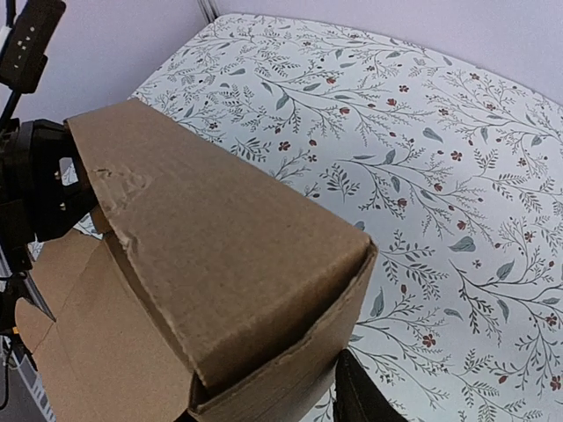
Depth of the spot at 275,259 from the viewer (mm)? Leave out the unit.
62
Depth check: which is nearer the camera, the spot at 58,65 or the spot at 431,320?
spot at 431,320
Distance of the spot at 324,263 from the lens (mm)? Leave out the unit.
61
